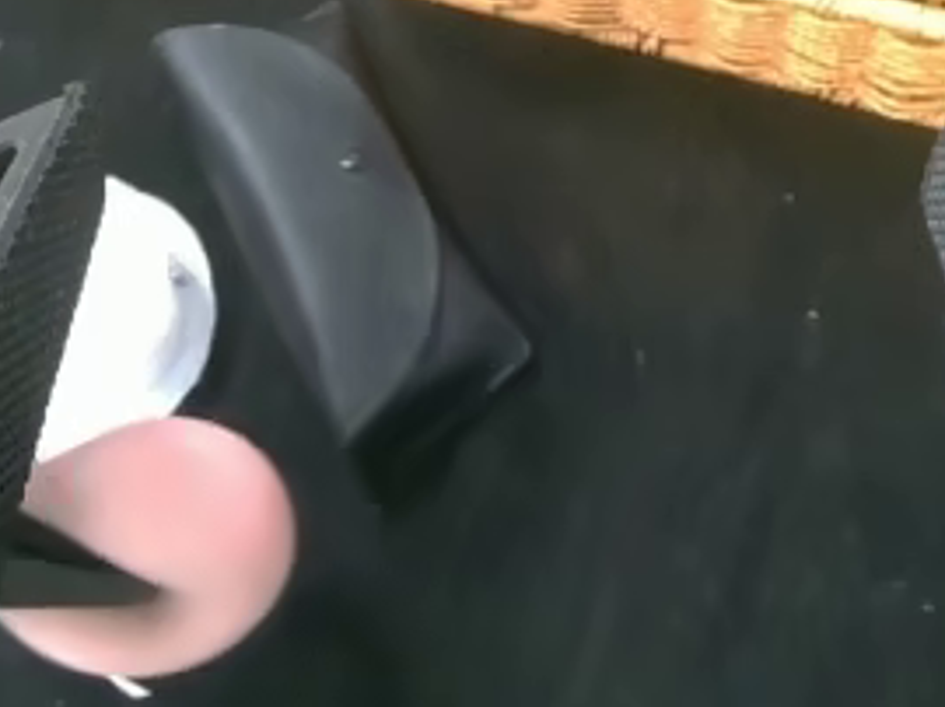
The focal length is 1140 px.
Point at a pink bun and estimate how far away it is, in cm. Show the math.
Location: (169, 495)
Endpoints: (125, 674), (184, 418)
Size in the image = sqrt((184 - 125)**2 + (674 - 418)**2) = 263 px
Actual size ~ 6.9 cm
Distance = focal length * actual size / size in the image = 1140 * 6.9 / 263 = 29.9 cm
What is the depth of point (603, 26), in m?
0.405
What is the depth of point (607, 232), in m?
0.388
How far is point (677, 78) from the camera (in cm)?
40.2
